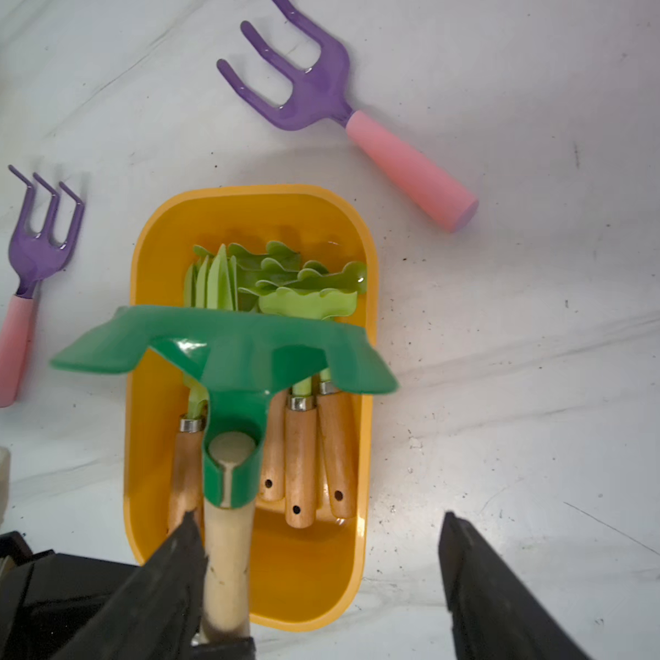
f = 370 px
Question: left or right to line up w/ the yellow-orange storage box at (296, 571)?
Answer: I'd say left.

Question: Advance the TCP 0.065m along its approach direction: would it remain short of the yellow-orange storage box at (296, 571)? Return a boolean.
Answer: True

